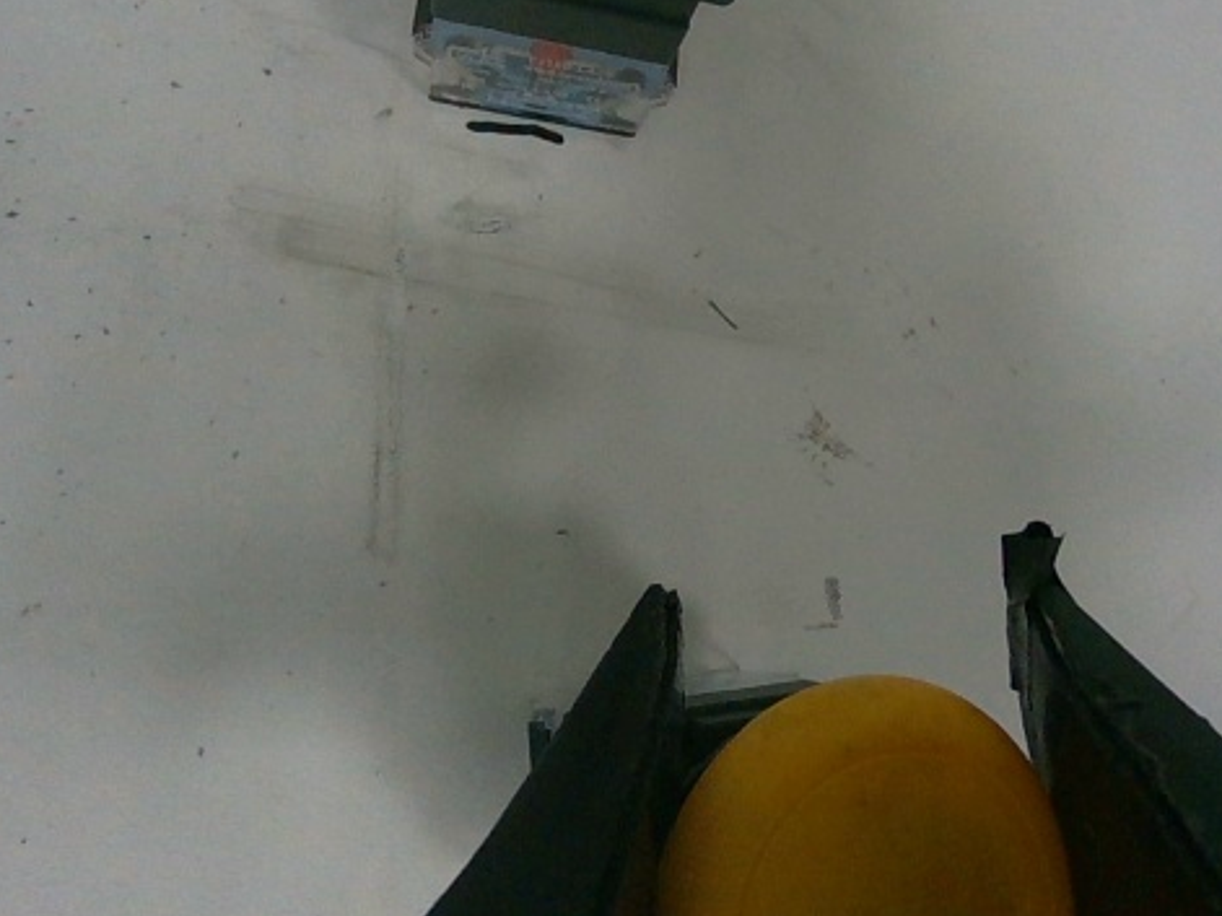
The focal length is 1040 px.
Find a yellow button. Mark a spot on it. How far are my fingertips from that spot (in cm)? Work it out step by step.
Where the fingertips would meet: at (801, 602), depth: about 10.0 cm
Yellow button: at (870, 836), depth: about 7.5 cm
Ahead = object depth - fingertip depth = 7.5 - 10.0 = -2.5 cm
Right of the fingertips: about 0.3 cm
Down from the fingertips: about 1.2 cm
Straight-line distance = sqrt(ahead^2 + right^2 + down^2) = sqrt((-2.5)^2 + 0.3^2 + 1.2^2) = 2.8 cm
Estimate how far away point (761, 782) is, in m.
0.08
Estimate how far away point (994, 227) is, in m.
0.18
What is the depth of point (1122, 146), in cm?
19.1
